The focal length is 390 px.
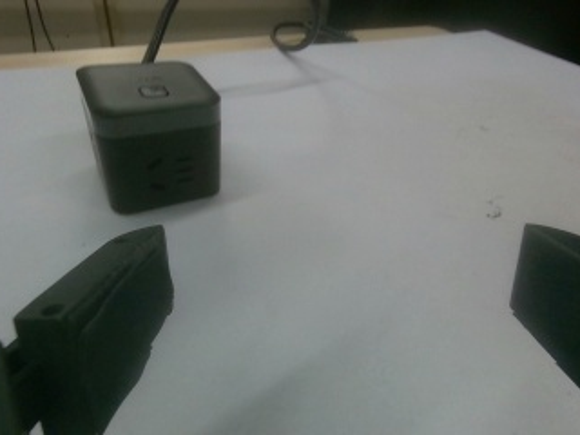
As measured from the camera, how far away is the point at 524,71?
48.6cm

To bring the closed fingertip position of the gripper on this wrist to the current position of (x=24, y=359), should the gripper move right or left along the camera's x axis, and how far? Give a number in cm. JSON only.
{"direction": "left", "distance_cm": 5.2}

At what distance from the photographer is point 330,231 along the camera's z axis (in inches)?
8.53

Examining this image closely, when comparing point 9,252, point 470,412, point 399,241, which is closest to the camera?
point 470,412

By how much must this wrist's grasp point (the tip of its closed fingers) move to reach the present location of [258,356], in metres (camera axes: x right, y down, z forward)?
(-0.026, 0.047, 0.042)

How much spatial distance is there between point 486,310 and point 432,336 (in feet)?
0.12

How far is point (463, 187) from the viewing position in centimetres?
26.6

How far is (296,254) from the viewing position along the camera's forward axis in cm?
20.0

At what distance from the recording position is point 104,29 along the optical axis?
1309 mm

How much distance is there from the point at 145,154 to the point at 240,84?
0.619 ft

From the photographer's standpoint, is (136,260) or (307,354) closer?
(136,260)

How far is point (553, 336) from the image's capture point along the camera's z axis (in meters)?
0.08

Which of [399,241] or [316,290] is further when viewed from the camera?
[399,241]

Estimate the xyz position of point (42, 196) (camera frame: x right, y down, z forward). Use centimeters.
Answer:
(-13.2, -1.1, 21.2)

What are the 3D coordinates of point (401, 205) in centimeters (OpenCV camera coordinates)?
(6.9, -0.7, 24.1)

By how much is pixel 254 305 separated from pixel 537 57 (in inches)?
23.30

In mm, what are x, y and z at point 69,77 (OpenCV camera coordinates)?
(-181, -115, 327)

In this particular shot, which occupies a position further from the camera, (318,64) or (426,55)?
(426,55)

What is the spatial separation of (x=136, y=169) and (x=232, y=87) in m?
0.18

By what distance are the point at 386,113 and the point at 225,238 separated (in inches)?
8.21

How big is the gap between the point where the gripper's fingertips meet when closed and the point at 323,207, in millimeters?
120

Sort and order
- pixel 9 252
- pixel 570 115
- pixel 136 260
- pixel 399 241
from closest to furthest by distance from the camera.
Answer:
pixel 136 260 → pixel 9 252 → pixel 399 241 → pixel 570 115

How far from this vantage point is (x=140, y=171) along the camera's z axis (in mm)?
193

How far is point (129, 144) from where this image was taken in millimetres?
182

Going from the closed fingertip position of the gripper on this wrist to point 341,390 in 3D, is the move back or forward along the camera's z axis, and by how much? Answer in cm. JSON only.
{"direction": "forward", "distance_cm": 3.4}

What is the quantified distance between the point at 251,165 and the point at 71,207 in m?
0.10

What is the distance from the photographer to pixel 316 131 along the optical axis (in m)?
0.30
